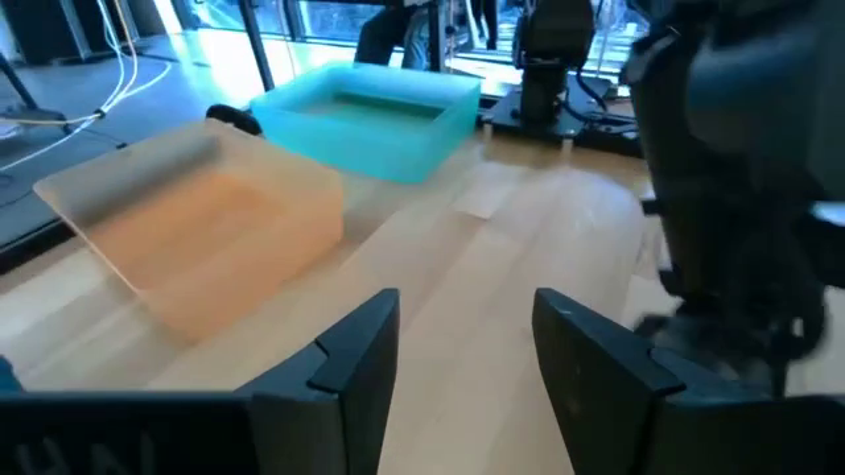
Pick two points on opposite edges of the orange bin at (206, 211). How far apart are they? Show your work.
True size: about 19.1 cm
Opposite edges: (121, 277), (262, 139)
Size in the image = sqrt((262 - 121)^2 + (277 - 139)^2) = 197 px
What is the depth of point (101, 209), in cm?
45.2
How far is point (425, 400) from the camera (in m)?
0.290
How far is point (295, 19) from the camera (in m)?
3.576
